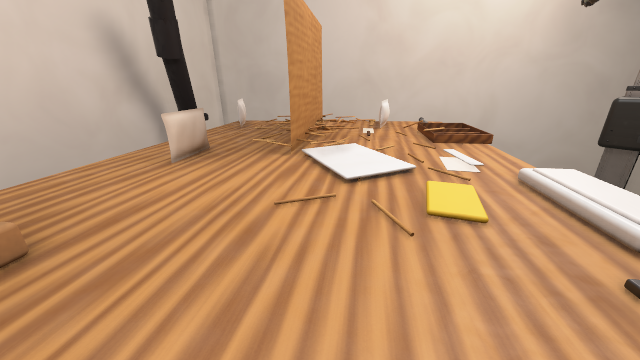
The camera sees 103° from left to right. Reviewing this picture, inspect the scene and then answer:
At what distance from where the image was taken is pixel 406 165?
641mm

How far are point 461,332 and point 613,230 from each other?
311 millimetres

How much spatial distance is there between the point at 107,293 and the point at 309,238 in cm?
23.6

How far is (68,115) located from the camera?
1.093 metres

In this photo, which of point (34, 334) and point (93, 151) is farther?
point (93, 151)

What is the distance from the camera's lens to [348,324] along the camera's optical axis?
0.772 feet

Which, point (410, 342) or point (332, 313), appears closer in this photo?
point (410, 342)

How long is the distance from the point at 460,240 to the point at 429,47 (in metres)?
1.943

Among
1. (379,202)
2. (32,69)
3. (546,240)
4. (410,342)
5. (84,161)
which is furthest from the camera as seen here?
(84,161)

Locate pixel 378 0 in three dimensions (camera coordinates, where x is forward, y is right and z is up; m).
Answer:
(1.823, 0.417, 1.279)

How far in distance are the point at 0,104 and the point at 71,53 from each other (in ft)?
1.153

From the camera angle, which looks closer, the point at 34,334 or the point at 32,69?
the point at 34,334

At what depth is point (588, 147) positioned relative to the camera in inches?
76.21

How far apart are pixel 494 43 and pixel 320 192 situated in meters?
2.030

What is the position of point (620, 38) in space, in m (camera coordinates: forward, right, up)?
(1.687, 1.981, 0.933)

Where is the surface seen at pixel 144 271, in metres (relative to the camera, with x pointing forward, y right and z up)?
(0.307, -0.211, -0.110)

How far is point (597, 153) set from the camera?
194.0 cm

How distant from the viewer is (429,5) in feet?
5.863

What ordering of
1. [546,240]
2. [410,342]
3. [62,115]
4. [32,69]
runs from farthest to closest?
[62,115]
[32,69]
[546,240]
[410,342]

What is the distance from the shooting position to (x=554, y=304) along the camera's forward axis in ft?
0.830

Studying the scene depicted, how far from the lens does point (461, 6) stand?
5.777 feet

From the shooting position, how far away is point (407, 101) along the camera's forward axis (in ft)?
6.637

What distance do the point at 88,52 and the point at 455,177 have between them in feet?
5.205
